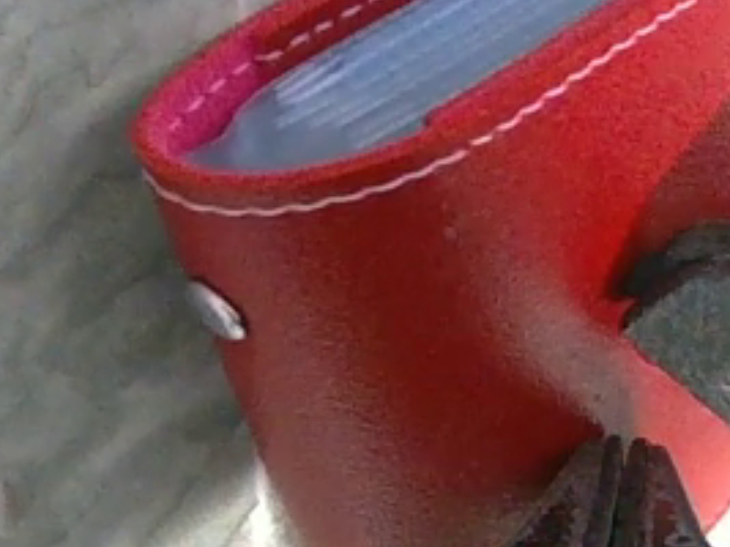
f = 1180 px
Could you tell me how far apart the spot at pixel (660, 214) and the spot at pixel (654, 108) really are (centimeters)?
1.5 centimeters
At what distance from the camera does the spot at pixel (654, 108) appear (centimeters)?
11.7 centimeters
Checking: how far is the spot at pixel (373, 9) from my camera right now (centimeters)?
11.6 centimeters
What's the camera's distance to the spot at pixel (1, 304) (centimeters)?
11.0 centimeters
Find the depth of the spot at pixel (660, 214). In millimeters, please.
127 millimeters
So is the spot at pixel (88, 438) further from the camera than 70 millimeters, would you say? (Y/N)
Y
